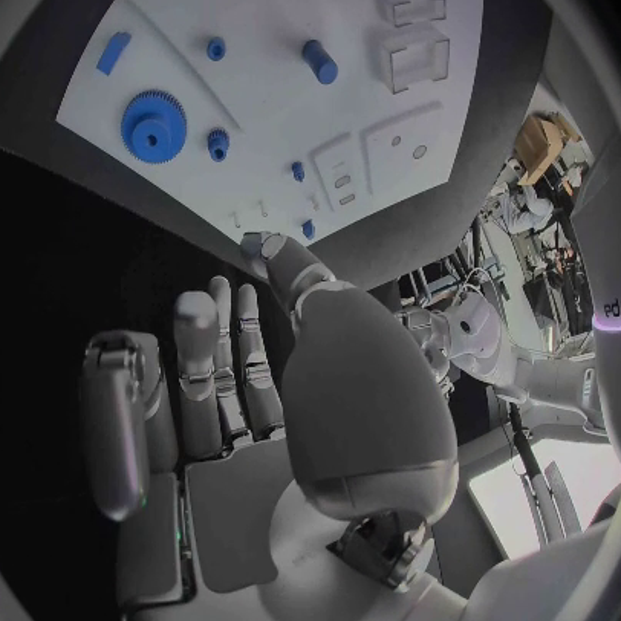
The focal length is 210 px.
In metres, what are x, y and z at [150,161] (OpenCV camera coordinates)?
(-0.143, -0.113, 0.135)

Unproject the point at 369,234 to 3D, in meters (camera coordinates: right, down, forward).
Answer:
(0.127, -0.129, 0.427)

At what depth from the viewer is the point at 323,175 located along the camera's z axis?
243mm

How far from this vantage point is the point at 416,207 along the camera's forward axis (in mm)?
379

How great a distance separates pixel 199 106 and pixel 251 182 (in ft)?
0.331

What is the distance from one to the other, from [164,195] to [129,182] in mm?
44

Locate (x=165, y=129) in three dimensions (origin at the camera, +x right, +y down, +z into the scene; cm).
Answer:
(-11.4, -12.1, 11.8)

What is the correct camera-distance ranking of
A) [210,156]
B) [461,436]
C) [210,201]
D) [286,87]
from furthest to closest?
[461,436] > [210,201] > [210,156] > [286,87]

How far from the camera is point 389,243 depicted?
0.490 m

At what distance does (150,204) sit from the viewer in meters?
0.188

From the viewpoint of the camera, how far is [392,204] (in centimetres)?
34.3

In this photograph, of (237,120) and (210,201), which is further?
(210,201)

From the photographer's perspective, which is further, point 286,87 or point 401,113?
point 401,113

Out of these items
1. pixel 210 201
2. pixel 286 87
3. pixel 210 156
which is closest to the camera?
pixel 286 87

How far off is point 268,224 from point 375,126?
7.40 inches

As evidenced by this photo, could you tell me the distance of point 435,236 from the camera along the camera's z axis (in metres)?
0.521

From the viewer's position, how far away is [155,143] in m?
0.125

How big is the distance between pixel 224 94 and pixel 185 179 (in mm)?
99

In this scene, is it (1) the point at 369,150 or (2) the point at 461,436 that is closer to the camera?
(1) the point at 369,150

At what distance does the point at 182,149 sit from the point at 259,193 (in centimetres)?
10.9

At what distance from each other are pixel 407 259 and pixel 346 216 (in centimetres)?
36.6

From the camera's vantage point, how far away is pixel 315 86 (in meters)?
0.142

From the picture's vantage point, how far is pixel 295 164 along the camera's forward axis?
0.728 ft
